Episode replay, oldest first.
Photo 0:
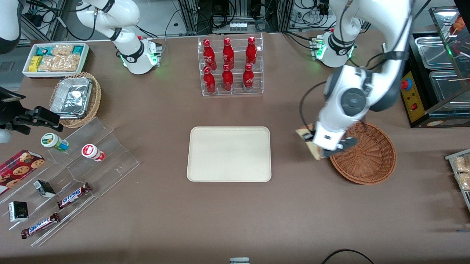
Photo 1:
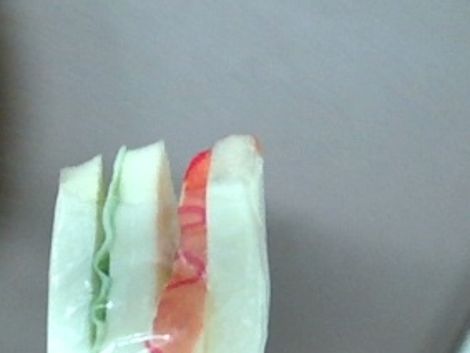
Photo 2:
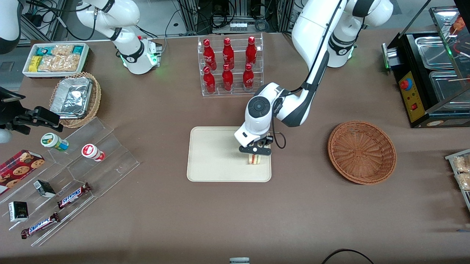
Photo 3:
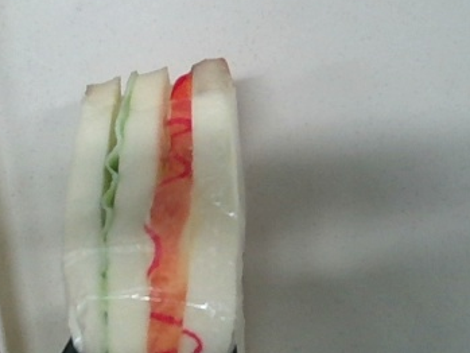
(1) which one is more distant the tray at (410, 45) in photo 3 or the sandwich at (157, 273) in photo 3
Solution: the tray
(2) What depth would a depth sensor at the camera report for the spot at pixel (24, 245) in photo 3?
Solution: about 20.2 cm
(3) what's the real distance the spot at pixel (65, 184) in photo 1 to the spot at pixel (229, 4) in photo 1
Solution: about 18.5 cm
